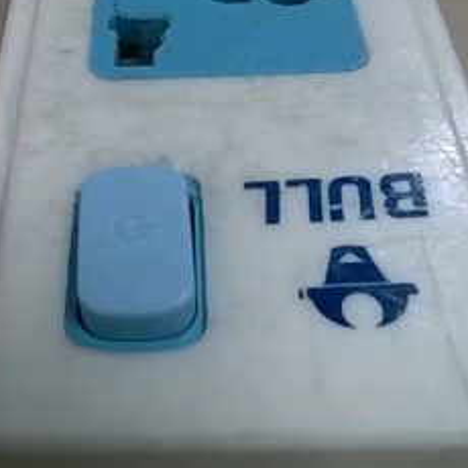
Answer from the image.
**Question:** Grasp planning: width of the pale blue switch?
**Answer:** 0.010m.

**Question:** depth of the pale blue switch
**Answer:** 0.071m.

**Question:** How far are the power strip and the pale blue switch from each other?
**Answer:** 0.025m.

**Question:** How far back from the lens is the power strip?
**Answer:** 0.088m.

